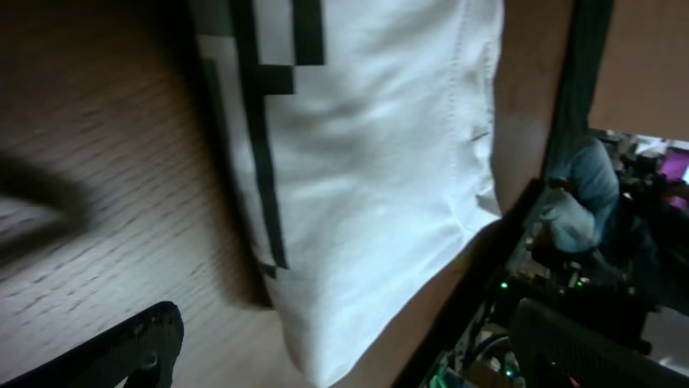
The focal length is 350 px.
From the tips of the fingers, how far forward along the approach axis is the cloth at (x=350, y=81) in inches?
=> Roughly 1.7 inches
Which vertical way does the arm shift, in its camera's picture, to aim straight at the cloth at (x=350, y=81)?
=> Up
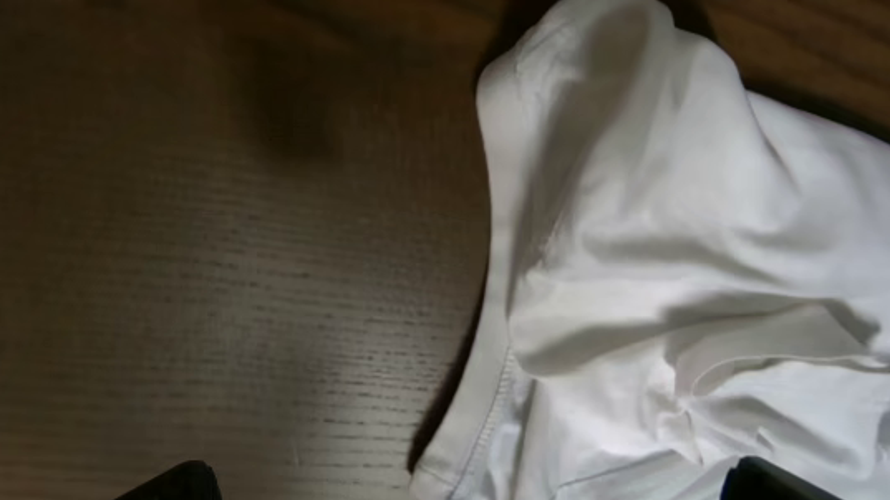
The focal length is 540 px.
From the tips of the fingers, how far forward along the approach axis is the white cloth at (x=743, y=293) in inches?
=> Roughly 4.9 inches
